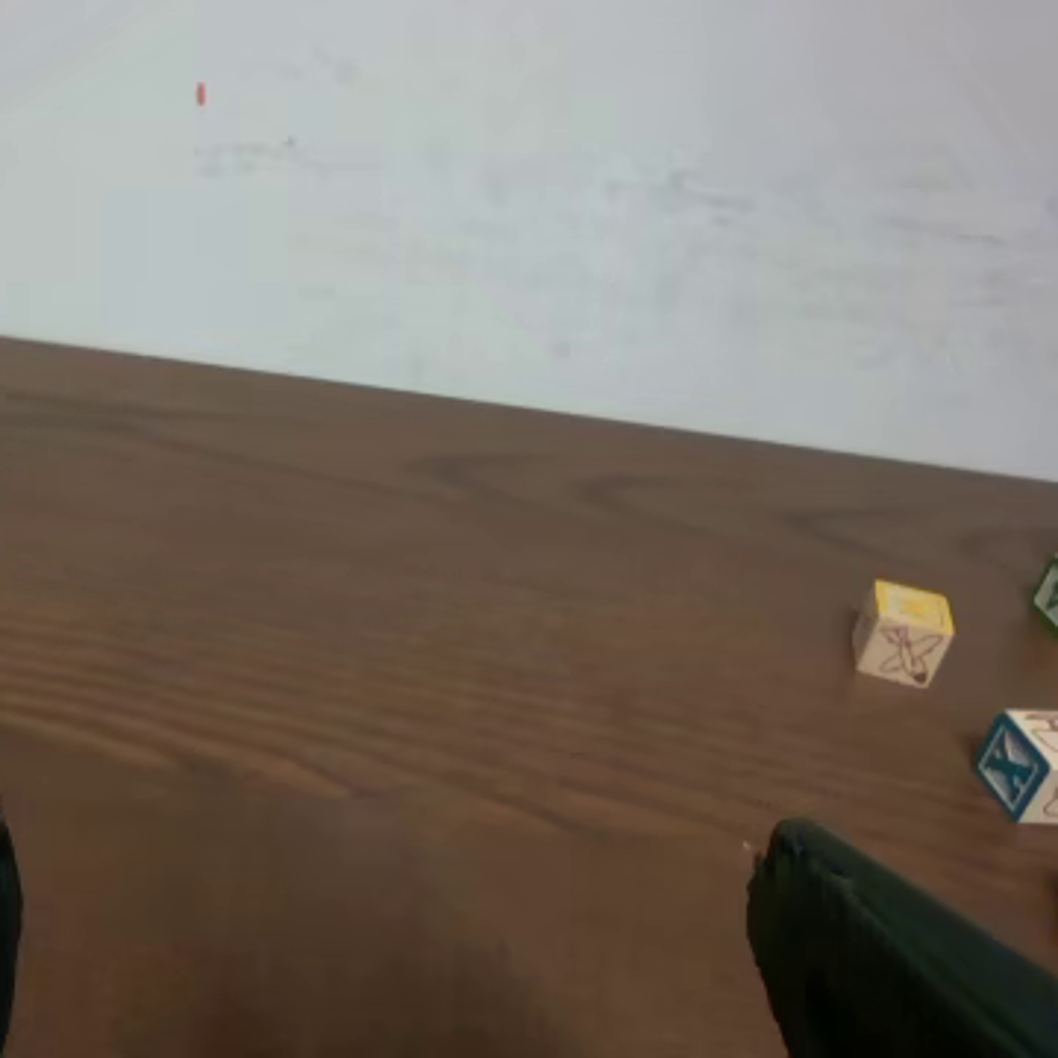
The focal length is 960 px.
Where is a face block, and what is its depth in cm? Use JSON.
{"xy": [906, 627], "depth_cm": 39.5}
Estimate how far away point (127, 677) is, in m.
0.369
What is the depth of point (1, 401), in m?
0.567
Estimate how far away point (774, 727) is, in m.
0.373
